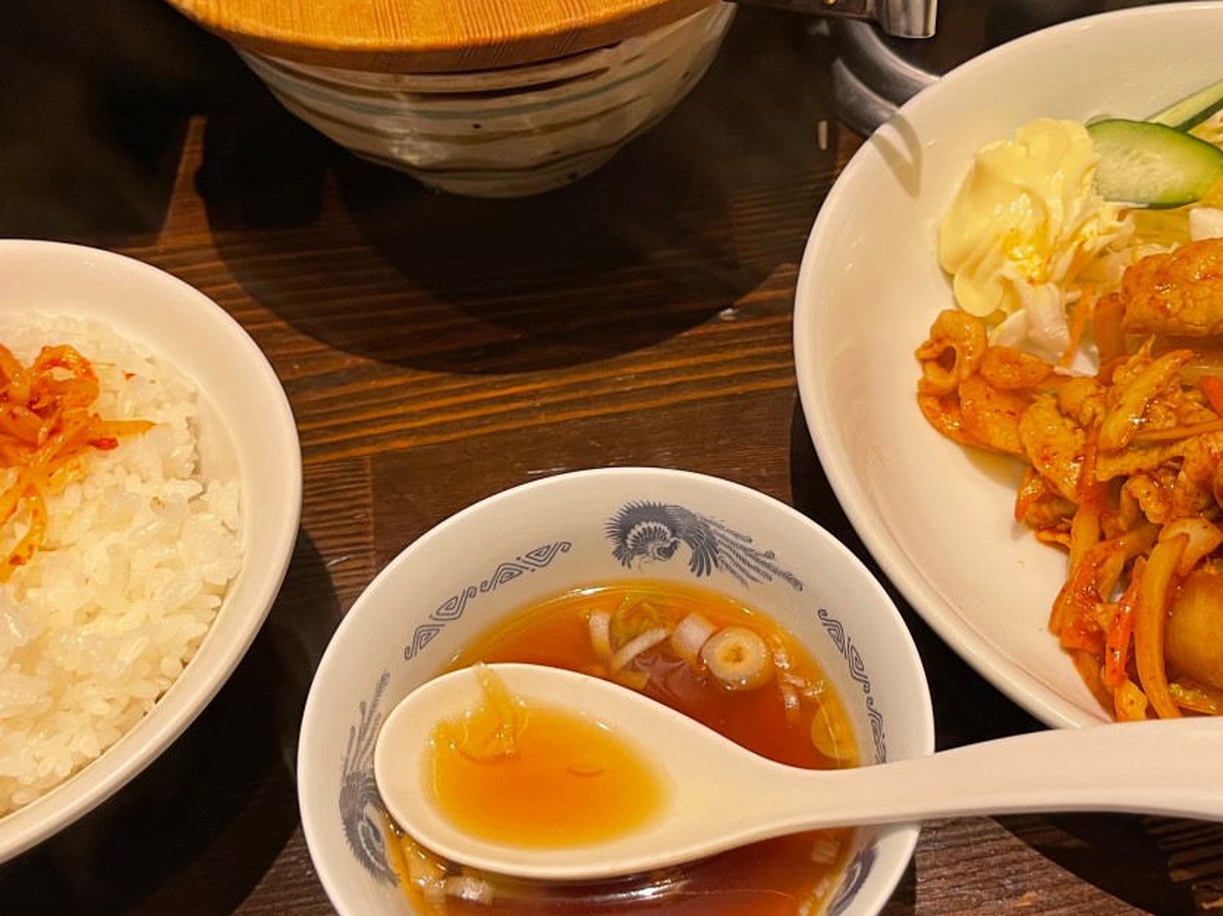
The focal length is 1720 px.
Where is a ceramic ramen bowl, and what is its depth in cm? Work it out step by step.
Pixel: (546, 567)
Opposite edges: (307, 833), (883, 591)
Apparent size = sqrt((883 - 307)**2 + (833 - 591)**2) = 625 px
Real size ~ 11.7 cm
Distance = focal length * real size / apparent size = 1720 * 11.7 / 625 = 32.2 cm
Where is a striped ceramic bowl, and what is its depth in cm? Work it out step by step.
Pixel: (502, 109)
Opposite edges: (299, 117), (700, 76)
Apparent size = sqrt((700 - 299)**2 + (117 - 76)**2) = 403 px
Real size ~ 9.2 cm
Distance = focal length * real size / apparent size = 1720 * 9.2 / 403 = 39.3 cm
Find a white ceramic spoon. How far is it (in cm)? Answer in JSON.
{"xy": [909, 790], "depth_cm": 29.7}
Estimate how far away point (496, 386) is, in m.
0.419
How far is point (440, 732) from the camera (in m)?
0.324
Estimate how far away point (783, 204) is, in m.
0.460
